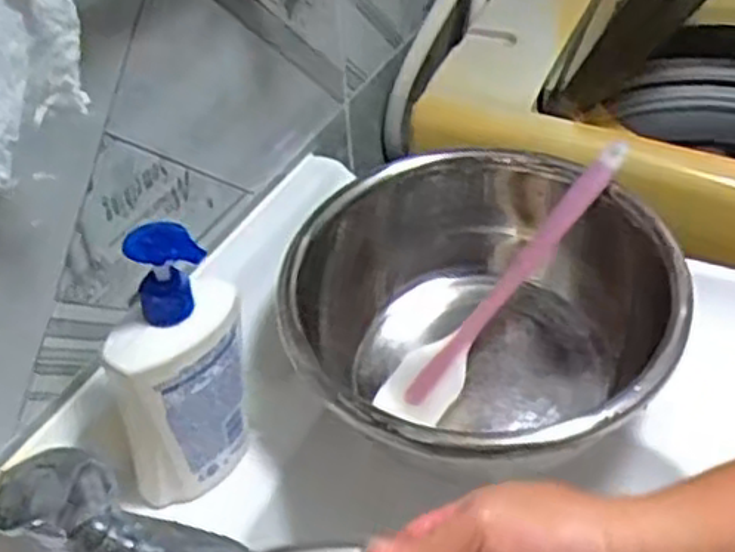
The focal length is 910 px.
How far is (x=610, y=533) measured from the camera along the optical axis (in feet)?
1.16

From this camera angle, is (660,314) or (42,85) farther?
(660,314)

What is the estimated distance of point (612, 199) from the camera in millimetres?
658

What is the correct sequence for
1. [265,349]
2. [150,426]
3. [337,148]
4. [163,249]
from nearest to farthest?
[163,249]
[150,426]
[265,349]
[337,148]

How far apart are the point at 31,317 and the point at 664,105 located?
35.24 inches

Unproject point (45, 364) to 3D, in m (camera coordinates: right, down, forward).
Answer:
(-0.202, 0.056, 0.582)

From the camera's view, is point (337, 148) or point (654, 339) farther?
point (337, 148)

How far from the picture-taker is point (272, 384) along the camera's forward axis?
665mm

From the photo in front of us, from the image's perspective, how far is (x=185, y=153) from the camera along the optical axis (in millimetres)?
646

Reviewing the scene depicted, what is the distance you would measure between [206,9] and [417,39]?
388 millimetres

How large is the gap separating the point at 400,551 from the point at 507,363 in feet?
1.05

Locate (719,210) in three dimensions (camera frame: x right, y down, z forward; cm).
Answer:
(29.3, -5.4, 74.2)

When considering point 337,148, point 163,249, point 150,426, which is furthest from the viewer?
point 337,148

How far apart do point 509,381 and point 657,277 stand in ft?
0.44

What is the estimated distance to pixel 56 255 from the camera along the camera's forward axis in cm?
56.8

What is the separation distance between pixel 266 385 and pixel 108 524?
0.580 ft

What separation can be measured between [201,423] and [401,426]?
0.13 meters

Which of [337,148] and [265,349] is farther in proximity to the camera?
[337,148]

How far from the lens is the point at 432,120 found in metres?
0.84

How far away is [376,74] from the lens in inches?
36.31

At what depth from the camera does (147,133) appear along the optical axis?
60.6cm

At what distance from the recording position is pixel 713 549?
34.3 cm

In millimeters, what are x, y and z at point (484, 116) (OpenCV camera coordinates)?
(107, -147, 826)
